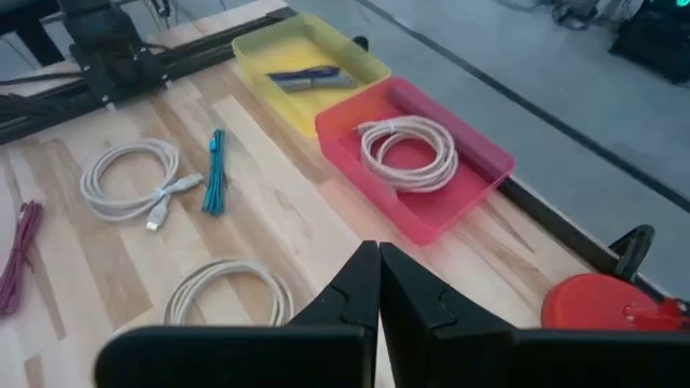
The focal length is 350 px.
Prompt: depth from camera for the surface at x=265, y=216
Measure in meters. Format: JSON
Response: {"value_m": 0.510}

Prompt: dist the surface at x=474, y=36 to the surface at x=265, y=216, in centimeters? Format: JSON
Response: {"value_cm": 241.8}

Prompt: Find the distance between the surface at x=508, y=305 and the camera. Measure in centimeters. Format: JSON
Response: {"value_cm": 45.0}

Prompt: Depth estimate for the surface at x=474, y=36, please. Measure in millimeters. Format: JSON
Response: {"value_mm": 2407}

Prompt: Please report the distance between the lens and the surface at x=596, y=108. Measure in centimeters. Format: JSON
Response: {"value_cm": 201.0}

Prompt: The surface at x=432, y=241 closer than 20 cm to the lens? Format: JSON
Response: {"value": false}

